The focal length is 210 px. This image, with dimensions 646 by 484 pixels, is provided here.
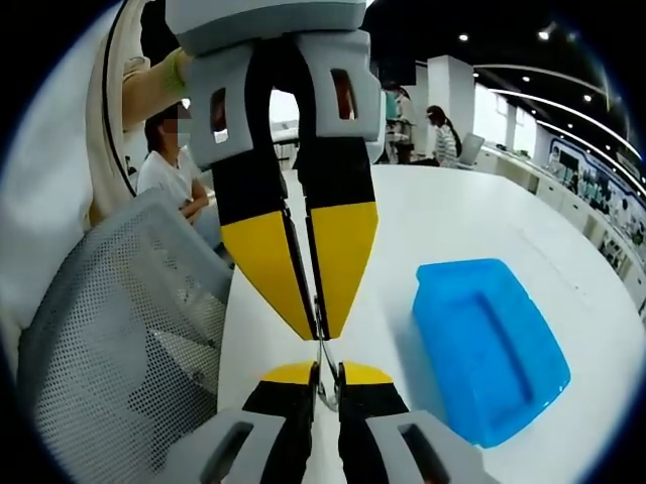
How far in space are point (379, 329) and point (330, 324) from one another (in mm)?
141

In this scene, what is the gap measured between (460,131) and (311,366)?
4.244 m

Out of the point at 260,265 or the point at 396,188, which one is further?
the point at 396,188

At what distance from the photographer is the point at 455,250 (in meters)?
0.289

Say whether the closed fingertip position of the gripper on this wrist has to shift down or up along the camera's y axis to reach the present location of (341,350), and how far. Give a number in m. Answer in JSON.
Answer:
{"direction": "down", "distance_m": 0.020}

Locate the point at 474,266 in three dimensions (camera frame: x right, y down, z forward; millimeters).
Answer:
(161, 8, 189)

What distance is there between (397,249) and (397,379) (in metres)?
0.188

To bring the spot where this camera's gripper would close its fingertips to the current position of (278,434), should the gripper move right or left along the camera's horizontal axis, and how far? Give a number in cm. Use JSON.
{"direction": "left", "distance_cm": 1.7}

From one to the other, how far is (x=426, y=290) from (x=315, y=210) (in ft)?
0.497

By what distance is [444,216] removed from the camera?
378 mm

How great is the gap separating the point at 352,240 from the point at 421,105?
4.749 m

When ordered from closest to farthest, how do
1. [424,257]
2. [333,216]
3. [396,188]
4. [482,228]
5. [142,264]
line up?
1. [333,216]
2. [142,264]
3. [424,257]
4. [482,228]
5. [396,188]

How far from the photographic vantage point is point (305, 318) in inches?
2.78

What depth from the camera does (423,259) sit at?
0.901ft

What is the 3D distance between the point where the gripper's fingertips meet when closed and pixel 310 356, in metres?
0.059

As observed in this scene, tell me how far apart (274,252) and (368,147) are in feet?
0.153

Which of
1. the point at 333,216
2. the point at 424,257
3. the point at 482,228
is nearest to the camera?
the point at 333,216

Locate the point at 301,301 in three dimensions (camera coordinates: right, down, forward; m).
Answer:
(-0.008, 0.014, 0.068)

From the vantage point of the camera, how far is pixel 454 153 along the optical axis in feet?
4.876

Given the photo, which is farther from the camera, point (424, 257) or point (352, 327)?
point (424, 257)

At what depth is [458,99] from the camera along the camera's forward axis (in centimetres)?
229.6

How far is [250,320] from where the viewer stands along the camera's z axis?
0.208 metres

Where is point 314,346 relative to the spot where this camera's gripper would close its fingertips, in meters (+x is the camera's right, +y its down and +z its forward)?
(-0.014, 0.018, 0.059)

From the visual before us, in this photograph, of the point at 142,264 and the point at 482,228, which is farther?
the point at 482,228

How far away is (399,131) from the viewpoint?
187.8 centimetres

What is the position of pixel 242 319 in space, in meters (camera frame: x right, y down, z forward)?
(-0.088, 0.063, 0.209)

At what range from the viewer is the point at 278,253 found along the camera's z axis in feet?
0.208
